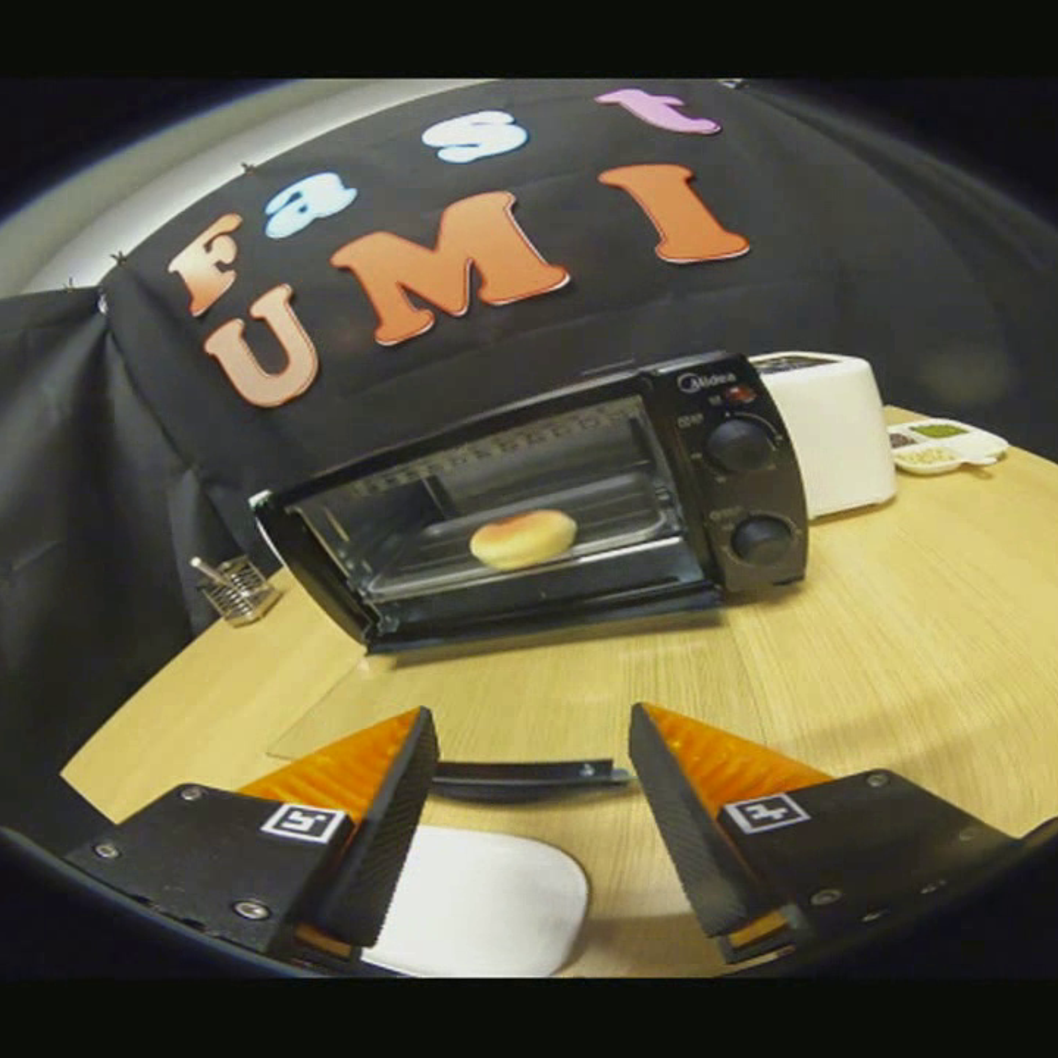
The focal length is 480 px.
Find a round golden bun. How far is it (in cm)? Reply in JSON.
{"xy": [523, 538], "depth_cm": 30.7}
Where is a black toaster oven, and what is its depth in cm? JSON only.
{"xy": [735, 470], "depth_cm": 21.8}
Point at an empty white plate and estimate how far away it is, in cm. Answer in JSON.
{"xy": [485, 900], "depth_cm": 15.1}
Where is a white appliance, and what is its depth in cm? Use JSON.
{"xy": [841, 428], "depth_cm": 27.0}
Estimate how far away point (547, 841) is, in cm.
18.2
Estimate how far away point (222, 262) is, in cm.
71.4
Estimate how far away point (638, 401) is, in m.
0.222
